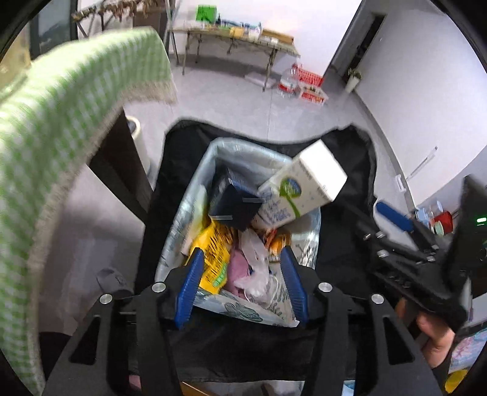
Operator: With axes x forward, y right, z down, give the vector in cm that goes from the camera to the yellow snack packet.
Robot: (26.7, -3.7, 5.0)
